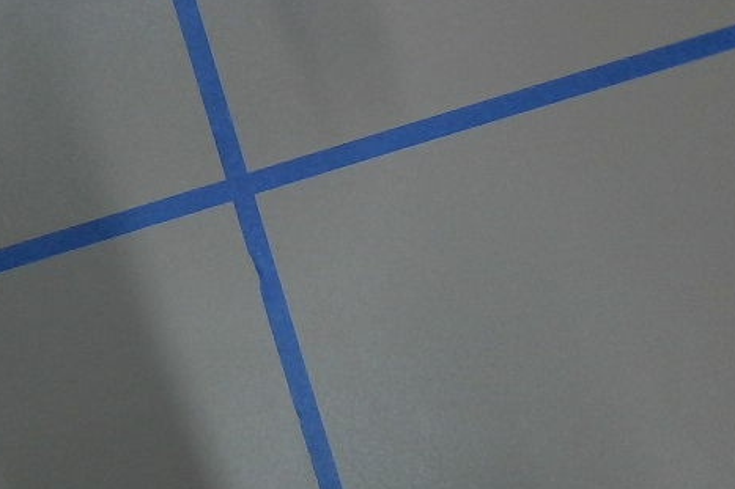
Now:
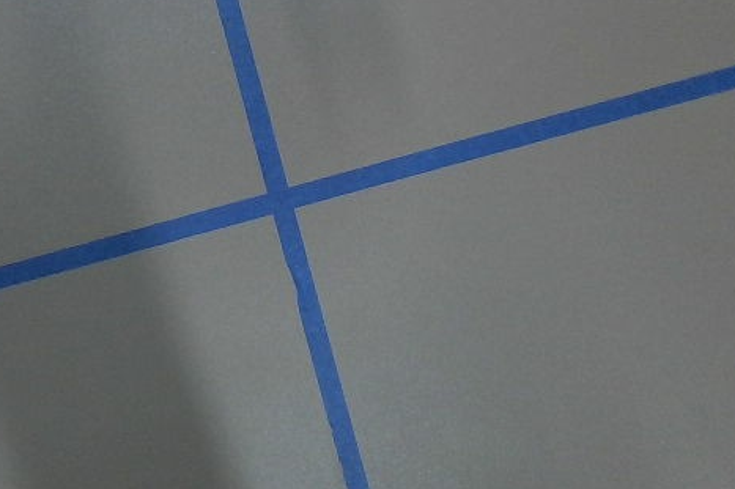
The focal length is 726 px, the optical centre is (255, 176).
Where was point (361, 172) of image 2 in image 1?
[322, 155]
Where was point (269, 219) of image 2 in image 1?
[229, 206]
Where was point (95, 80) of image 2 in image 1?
[46, 68]
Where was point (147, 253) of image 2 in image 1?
[105, 244]
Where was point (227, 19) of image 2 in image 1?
[179, 1]
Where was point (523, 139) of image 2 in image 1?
[489, 116]
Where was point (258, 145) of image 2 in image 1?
[216, 130]
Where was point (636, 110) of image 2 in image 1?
[607, 83]
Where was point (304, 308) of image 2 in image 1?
[268, 296]
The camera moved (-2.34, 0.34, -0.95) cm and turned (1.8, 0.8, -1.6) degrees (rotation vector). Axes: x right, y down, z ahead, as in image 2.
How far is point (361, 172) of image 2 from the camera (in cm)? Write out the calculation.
In image 1: (322, 155)
Lens distortion: small
Corrected for the turn = (322, 155) rotated by (-1.8, -0.8, 1.6) degrees = (312, 180)
Parallax in x = 312 - 361 = -49 px
Pixels from centre = 312 - 255 = 57 px
Depth = (focal length · move right - pixels from centre · move ahead) / parallax = (726 · (-2.34) - 57 · (-0.95)) / (-49) = (-1698.84 - (-54.15)) / (-49) = -1644.69 / (-49) = 33.6 cm
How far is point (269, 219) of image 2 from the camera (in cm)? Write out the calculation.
In image 1: (229, 206)
Lens distortion: small
Corrected for the turn = (229, 206) rotated by (-1.8, -0.8, 1.6) degrees = (218, 228)
Parallax in x = 218 - 269 = -51 px
Pixels from centre = 218 - 255 = -37 px
Depth = (focal length · move right - pixels from centre · move ahead) / parallax = (726 · (-2.34) - (-37) · (-0.95)) / (-51) = (-1698.84 - 35.15) / (-51) = -1733.99 / (-51) = 34.0 cm
